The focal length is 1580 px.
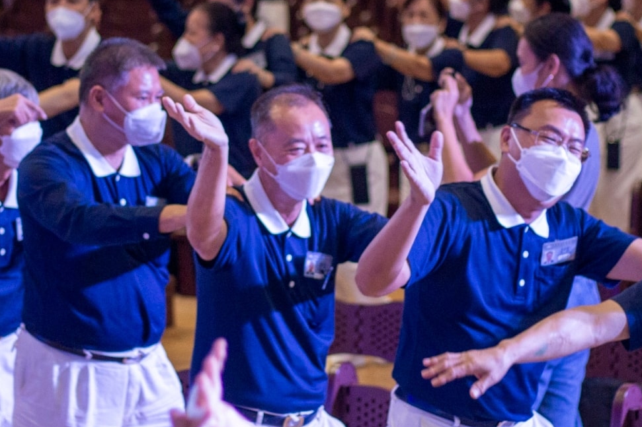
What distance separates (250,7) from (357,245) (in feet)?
12.4

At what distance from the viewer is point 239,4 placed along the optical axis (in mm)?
7641

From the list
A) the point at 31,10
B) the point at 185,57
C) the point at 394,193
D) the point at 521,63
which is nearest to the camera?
the point at 521,63

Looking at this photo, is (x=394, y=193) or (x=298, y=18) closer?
(x=394, y=193)

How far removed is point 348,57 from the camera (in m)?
7.86

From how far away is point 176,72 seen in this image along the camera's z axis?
751 cm

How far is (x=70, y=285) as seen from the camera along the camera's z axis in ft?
14.1

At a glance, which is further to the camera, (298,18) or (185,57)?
(298,18)

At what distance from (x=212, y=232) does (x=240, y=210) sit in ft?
0.57

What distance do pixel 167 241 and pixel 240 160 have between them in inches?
124

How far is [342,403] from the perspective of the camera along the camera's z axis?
502 cm

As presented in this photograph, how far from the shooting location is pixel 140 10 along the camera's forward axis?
14.5 meters

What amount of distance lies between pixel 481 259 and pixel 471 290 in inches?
3.2

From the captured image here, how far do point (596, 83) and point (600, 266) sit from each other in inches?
59.0

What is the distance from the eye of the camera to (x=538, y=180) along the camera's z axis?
162 inches

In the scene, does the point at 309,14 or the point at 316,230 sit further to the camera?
the point at 309,14

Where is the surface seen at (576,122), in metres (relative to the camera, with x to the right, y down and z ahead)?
(0.68, -0.24, 4.24)

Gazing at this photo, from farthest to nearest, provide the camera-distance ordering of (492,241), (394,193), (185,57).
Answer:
(394,193) → (185,57) → (492,241)

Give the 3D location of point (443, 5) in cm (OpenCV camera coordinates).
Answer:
(104, -176, 1331)

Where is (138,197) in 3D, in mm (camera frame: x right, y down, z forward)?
(-525, -46, 4528)

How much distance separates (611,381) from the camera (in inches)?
236

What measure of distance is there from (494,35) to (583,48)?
228 cm

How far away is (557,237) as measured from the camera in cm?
419
